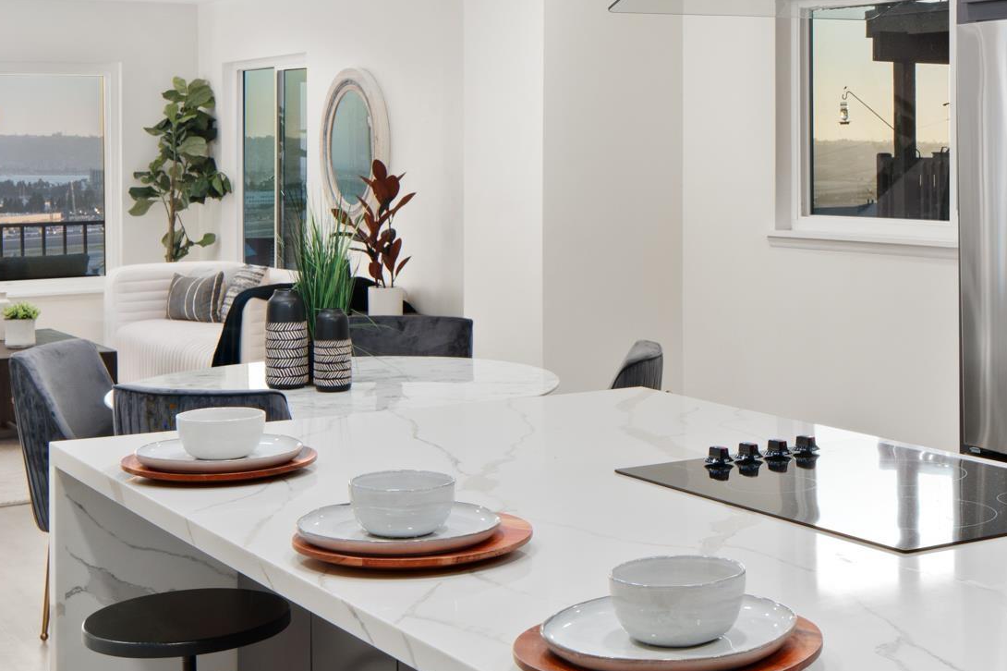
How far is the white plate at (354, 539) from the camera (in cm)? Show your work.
Endpoints: (296, 531), (498, 528)
True size ≈ 26.2 cm
Size in pixels = √((498 − 296)² + (531 − 528)²) = 202 px
Focal length ≈ 1720 px
Depth = focal length × true size ÷ size in pixels = 1720 × 26.2 ÷ 202 = 223.1 cm
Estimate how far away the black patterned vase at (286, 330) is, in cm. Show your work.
Endpoints: (287, 285), (287, 389)
True size ≈ 26.7 cm
Size in pixels = 389 − 285 = 104 px
Depth = focal length × true size ÷ size in pixels = 1720 × 26.7 ÷ 104 = 441.6 cm
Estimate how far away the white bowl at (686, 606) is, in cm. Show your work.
Endpoints: (610, 593), (744, 593)
True size ≈ 12.9 cm
Size in pixels = 744 − 610 = 134 px
Depth = focal length × true size ÷ size in pixels = 1720 × 12.9 ÷ 134 = 165.6 cm
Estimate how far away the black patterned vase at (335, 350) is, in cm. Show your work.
Endpoints: (332, 309), (332, 392)
True size ≈ 21.3 cm
Size in pixels = 392 − 309 = 83 px
Depth = focal length × true size ÷ size in pixels = 1720 × 21.3 ÷ 83 = 441.4 cm
